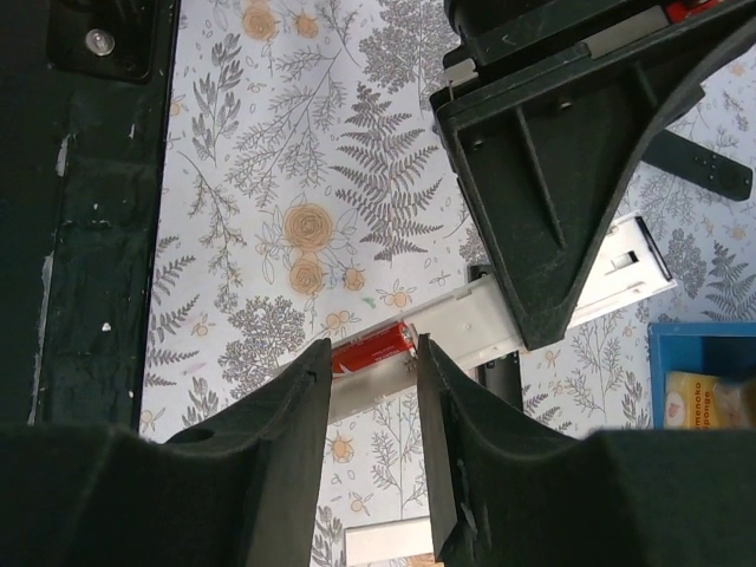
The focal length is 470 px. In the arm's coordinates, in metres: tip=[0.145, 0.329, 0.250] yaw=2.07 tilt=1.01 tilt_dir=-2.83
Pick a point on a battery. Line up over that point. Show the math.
Battery: pixel (390, 341)
Going straight down, the gripper lands at: (354, 347)
Gap right in the image ~ 0.013 m
Gap up in the image ~ 0.002 m
Image right, in the arm's axes = (cos(yaw), sin(yaw)) = (cos(2.07), sin(2.07)) = (-0.479, 0.878)
Image up, in the arm's axes = (-sin(yaw), cos(yaw)) = (-0.878, -0.479)
Move = gap right * image right + gap up * image up = 0.013 * (-0.479, 0.878) + 0.002 * (-0.878, -0.479) = (-0.008, 0.010) m
Goal = tip + move = (0.145, 0.329) + (-0.008, 0.010) = (0.137, 0.339) m
Length of the move = sqrt((-0.008)**2 + 0.010**2) = 0.013 m
Lined up before the move (within 0.02 m)? 0.013 < 0.02, so yes
